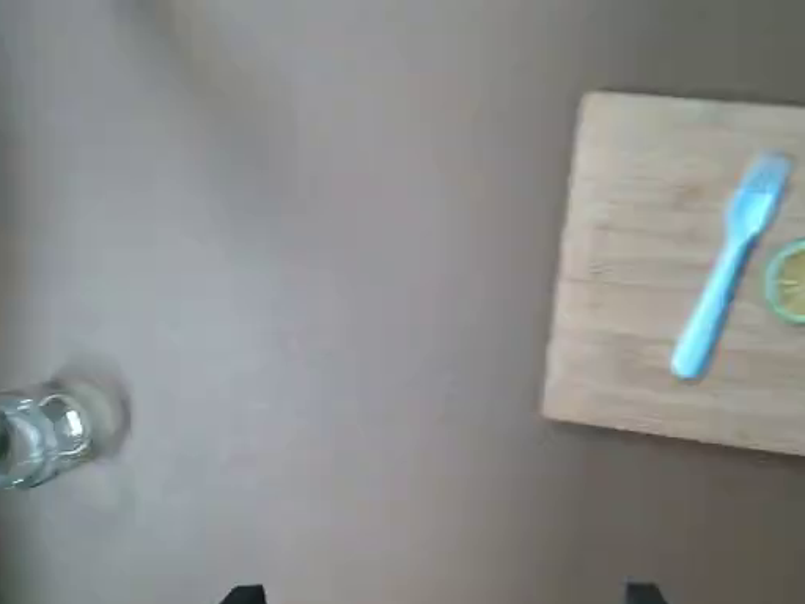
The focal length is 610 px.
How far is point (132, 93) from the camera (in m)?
0.49
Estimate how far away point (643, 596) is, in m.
0.13
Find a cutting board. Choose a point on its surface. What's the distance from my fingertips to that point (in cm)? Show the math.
Where the fingertips would meet: pixel (451, 590), depth: about 15.6 cm
Cutting board: pixel (640, 249), depth: about 44.6 cm
Ahead = object depth - fingertip depth = 44.6 - 15.6 = 29.0 cm
Right of the fingertips: about 12.3 cm
Down from the fingertips: about -14.8 cm
Straight-line distance = sqrt(ahead^2 + right^2 + down^2) = sqrt(29.0^2 + 12.3^2 + (-14.8)^2) = 34.8 cm
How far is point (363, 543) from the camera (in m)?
0.54
